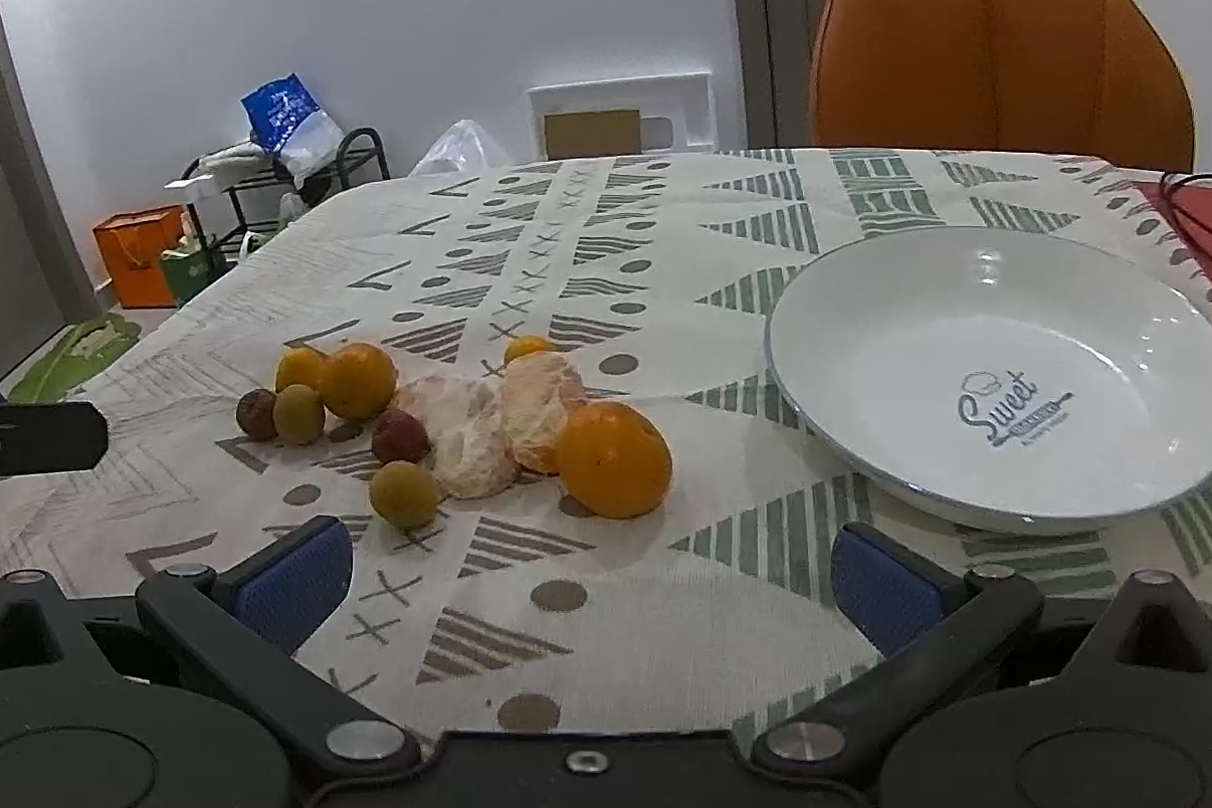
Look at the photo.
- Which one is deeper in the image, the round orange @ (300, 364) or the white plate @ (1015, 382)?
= round orange
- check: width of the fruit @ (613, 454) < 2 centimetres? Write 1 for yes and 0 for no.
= 0
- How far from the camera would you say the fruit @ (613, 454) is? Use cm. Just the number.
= 26.0
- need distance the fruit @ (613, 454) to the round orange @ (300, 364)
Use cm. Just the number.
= 19.8
